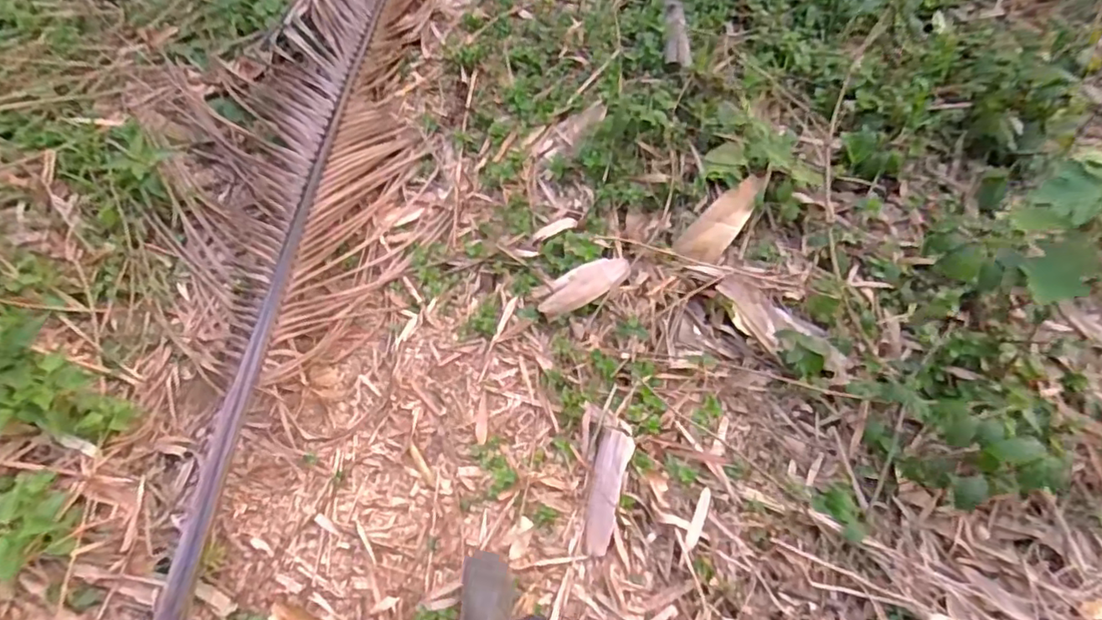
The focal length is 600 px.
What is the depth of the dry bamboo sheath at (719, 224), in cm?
175.0
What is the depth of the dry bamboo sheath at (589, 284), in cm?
166.1
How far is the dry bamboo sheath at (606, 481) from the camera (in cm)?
135.8
